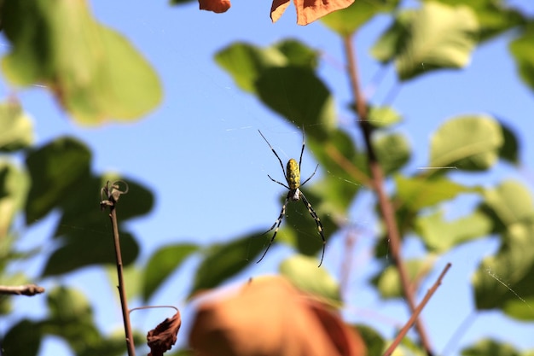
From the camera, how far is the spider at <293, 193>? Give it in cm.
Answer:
~80.6 centimeters
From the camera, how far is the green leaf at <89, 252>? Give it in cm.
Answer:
~84.3 centimeters
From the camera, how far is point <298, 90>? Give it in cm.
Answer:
~81.9 centimeters
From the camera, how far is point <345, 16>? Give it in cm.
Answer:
~82.4 centimeters
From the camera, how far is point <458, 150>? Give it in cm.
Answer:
~90.1 centimeters
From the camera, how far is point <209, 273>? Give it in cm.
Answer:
~88.9 centimeters
